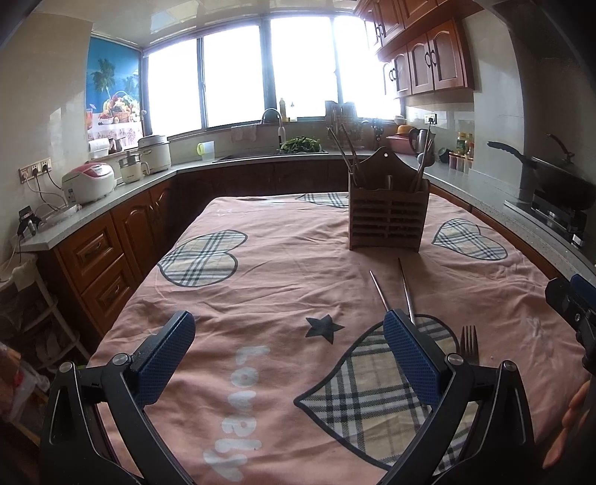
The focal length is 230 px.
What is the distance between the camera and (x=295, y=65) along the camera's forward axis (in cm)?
170.0

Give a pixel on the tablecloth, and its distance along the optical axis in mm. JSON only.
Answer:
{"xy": [283, 269], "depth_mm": 369}

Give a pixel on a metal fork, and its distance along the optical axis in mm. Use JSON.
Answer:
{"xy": [469, 343], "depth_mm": 191}

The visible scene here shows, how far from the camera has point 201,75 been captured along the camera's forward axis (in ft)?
5.629

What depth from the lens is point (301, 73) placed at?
1740 mm

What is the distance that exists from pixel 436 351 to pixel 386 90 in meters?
2.186

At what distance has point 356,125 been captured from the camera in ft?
5.306

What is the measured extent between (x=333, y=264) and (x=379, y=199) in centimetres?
13.7

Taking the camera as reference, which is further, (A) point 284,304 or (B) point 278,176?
(B) point 278,176

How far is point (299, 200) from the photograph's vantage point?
699mm

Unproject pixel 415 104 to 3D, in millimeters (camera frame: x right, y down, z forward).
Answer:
(1178, -1286, 1582)

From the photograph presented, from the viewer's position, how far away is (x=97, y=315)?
28.01 inches

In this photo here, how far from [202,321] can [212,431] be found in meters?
0.148

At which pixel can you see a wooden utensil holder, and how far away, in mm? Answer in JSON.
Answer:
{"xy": [387, 220], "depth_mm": 378}

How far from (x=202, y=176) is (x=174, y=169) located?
0.256 meters

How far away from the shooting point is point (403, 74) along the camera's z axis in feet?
3.894

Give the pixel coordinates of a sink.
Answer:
[272,149]

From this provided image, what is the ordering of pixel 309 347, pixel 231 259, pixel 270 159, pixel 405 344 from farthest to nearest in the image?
1. pixel 270 159
2. pixel 231 259
3. pixel 309 347
4. pixel 405 344

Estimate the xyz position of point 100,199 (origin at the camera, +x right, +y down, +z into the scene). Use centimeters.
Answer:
(-101.4, -24.4, 92.6)

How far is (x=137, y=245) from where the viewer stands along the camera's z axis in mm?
1067

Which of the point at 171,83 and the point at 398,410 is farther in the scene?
the point at 171,83
